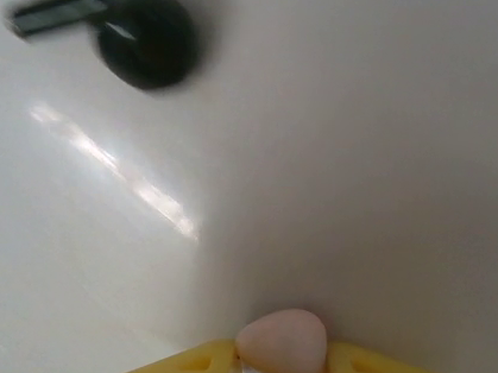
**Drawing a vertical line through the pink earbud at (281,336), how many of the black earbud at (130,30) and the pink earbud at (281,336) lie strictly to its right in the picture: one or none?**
none

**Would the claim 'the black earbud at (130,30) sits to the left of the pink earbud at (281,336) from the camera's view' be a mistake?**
no

